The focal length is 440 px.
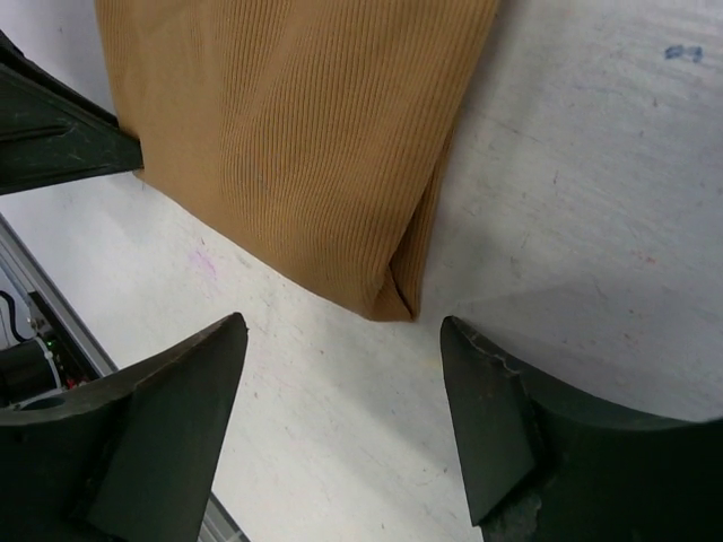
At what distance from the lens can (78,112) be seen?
206 millimetres

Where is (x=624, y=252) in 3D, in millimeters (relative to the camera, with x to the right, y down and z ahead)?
(66, -6, 111)

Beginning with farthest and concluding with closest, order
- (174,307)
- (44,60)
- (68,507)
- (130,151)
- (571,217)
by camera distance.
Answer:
(44,60) → (174,307) → (130,151) → (571,217) → (68,507)

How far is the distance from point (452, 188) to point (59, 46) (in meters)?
0.315

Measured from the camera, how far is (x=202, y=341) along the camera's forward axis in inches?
4.55

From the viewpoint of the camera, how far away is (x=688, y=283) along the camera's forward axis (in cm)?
10.4

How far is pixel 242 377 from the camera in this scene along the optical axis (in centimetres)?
25.5

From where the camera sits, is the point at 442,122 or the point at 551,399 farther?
the point at 442,122

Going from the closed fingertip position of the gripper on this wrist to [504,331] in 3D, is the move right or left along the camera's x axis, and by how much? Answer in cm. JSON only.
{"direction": "right", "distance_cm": 5.1}

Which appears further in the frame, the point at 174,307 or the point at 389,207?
the point at 174,307

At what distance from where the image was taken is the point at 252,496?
289mm

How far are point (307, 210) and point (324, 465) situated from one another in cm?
13.9

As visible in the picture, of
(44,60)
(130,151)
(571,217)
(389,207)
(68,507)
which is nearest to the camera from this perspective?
(68,507)

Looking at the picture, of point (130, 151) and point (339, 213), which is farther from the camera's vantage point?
point (130, 151)

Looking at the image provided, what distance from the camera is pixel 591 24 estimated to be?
0.103 metres

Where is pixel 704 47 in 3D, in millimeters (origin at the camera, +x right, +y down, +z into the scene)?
(71, -48, 91)

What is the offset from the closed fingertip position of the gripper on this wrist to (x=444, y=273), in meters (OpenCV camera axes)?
(0.034, -0.018, -0.002)

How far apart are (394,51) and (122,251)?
0.276 meters

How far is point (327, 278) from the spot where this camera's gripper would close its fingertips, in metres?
0.021

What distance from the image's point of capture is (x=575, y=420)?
0.064m

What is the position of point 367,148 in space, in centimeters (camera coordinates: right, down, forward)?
(0.2, -4.0, 13.6)

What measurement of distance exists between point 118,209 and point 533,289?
0.949ft

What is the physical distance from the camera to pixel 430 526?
0.606 ft

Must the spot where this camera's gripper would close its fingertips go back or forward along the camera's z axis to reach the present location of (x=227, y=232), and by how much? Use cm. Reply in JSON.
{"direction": "forward", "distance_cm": 4.8}

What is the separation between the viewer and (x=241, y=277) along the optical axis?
0.228 metres

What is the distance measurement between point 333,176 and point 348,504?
16.5 cm

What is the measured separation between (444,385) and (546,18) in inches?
4.54
